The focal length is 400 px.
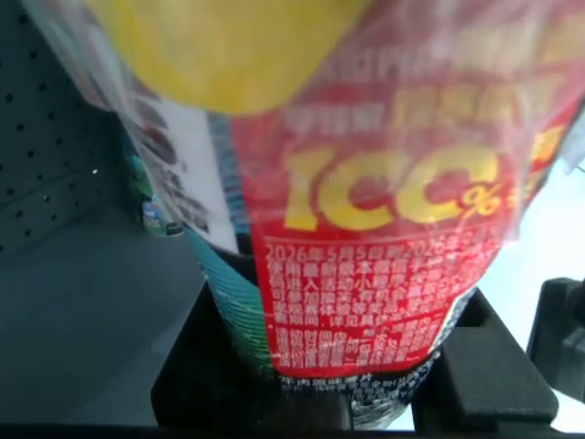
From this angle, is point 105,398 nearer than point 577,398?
Yes

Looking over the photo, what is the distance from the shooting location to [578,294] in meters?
0.461

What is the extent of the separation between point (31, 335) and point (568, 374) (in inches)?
19.97

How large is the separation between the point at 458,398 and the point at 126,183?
1.230 ft

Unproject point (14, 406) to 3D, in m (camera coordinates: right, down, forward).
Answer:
(-0.170, 0.114, 0.241)

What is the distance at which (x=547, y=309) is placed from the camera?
484 mm

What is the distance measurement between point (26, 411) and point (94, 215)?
17.1 cm

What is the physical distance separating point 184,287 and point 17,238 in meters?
0.135

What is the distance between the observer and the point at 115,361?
27.4cm

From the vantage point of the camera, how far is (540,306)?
49.3 cm

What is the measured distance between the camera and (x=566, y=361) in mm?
430

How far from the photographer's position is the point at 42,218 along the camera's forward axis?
32.6 cm

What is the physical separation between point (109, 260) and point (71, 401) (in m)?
0.117

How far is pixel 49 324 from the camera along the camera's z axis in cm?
28.3

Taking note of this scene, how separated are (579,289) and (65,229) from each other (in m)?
0.557

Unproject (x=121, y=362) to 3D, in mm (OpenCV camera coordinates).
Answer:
(-119, 99, 275)

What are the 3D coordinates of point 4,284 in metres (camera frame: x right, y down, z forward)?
(-0.216, 0.049, 0.297)

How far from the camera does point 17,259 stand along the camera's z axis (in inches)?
12.38

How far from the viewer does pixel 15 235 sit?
31.3cm
